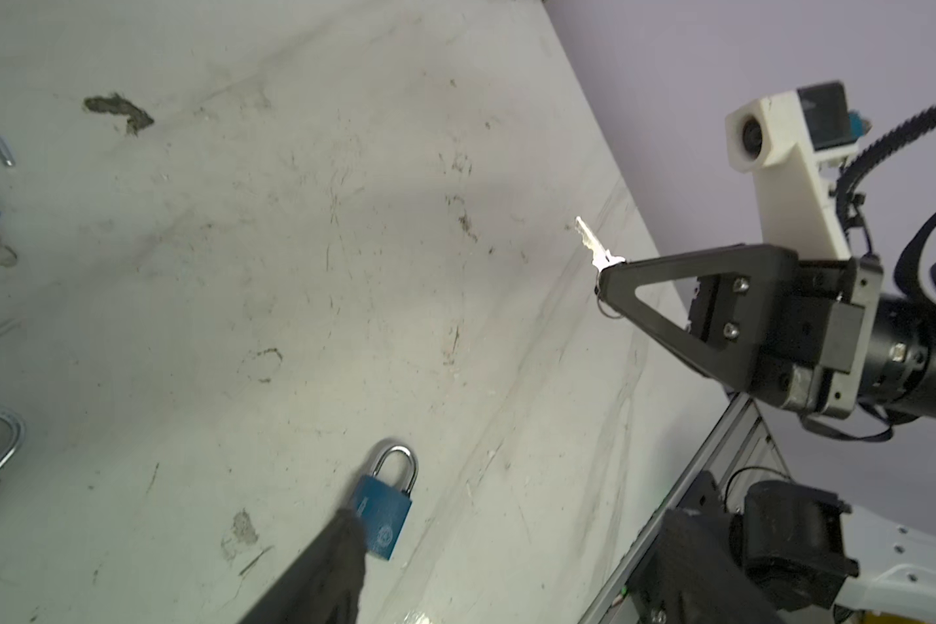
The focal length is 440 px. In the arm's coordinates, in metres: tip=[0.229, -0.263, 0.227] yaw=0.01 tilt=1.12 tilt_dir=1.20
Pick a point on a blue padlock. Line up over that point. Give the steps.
Blue padlock: at (379, 503)
Spot straight below the gripper: (269, 554)
Gap right in the picture ≈ 0.052 m
Gap up in the picture ≈ 0.025 m
Picture right, in the arm's axes = (cos(yaw), sin(yaw)) = (cos(0.01), sin(0.01)) = (1.000, 0.010)
Picture up, in the arm's axes = (-sin(yaw), cos(yaw)) = (-0.010, 1.000)
Move = gap right × picture right + gap up × picture up = 0.052 × (1.000, 0.010) + 0.025 × (-0.010, 1.000) = (0.052, 0.026) m
Target = tip + move = (0.229, -0.263) + (0.052, 0.026) = (0.281, -0.237) m
Distance to move = √(0.052² + 0.026²) = 0.058 m
Lined up to begin with (within 0.02 m)? 0.058 ≥ 0.02, so no
